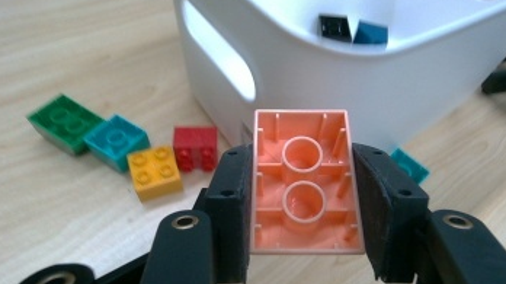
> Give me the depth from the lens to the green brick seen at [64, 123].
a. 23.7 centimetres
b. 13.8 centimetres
a. 23.7 centimetres
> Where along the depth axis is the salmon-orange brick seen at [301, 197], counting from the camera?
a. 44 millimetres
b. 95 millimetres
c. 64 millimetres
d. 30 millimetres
b. 95 millimetres
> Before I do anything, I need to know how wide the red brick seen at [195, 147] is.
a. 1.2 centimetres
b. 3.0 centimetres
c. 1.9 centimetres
b. 3.0 centimetres
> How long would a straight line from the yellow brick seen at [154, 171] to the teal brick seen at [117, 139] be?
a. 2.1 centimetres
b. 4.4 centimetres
b. 4.4 centimetres
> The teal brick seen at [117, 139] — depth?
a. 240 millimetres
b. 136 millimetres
a. 240 millimetres
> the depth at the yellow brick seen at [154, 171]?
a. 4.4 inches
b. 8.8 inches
b. 8.8 inches
